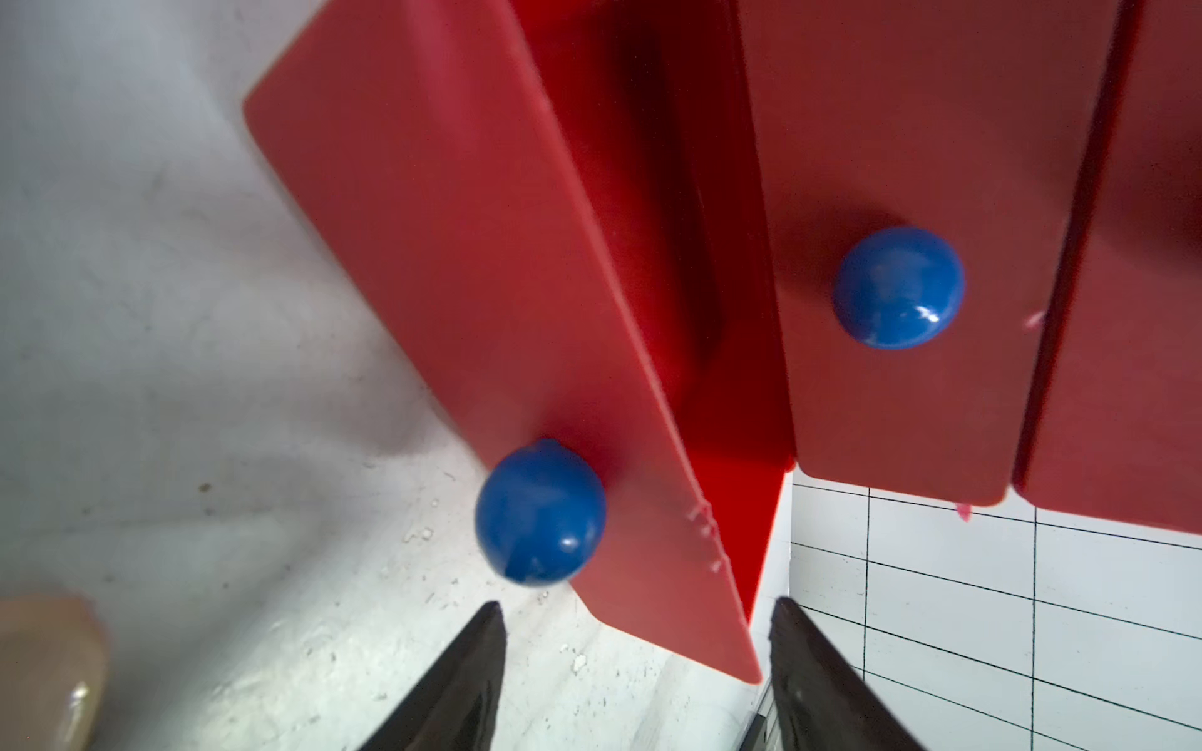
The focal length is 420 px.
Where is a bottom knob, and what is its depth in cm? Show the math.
Position in the image: (541, 514)
Opposite edges: (486, 480), (595, 551)
Size in pixels = sqrt((595 - 486)^2 + (551 - 480)^2) = 130 px
Physical size ≈ 2.9 cm
Distance = focal length * physical size / size in pixels = 420 * 2.9 / 130 = 9.4 cm
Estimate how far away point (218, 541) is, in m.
0.083
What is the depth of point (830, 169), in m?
0.117
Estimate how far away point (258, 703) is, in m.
0.089
